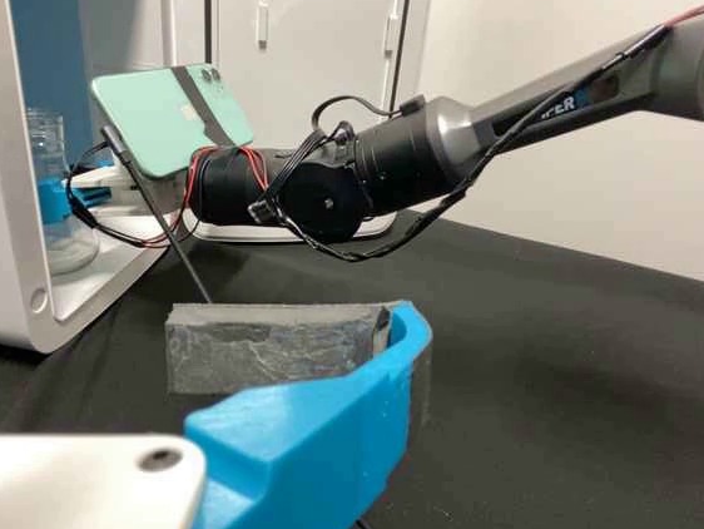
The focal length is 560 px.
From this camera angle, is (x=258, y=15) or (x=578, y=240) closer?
(x=258, y=15)

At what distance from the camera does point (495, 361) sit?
510 millimetres

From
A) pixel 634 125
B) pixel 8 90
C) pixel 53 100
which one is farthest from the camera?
pixel 634 125

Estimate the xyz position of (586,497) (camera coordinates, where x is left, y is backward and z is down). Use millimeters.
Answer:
(-156, -385, 155)

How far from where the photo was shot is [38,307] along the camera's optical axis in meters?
0.41

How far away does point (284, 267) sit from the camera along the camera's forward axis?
24.55 inches

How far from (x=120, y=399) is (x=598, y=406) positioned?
0.38 meters

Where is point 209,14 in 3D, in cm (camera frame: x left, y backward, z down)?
(14.0, -55.0, -24.6)

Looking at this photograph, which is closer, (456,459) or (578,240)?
(456,459)

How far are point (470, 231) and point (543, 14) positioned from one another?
27.6 cm

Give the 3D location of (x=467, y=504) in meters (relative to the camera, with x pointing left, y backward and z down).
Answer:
(-0.074, -0.366, 0.154)

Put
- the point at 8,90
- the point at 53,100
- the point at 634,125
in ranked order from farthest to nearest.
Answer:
the point at 634,125 → the point at 53,100 → the point at 8,90

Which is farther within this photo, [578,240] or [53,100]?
[578,240]

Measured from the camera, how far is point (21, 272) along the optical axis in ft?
1.27

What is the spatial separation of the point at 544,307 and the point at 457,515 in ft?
1.01

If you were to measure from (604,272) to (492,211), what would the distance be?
164 mm

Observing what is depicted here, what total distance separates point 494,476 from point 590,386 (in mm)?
155

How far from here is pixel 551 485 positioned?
389 mm

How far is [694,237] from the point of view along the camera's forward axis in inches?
28.46

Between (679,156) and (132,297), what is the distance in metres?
0.64

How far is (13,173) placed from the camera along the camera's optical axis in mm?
363

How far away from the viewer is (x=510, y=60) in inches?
28.01

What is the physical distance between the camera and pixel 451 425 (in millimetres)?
428
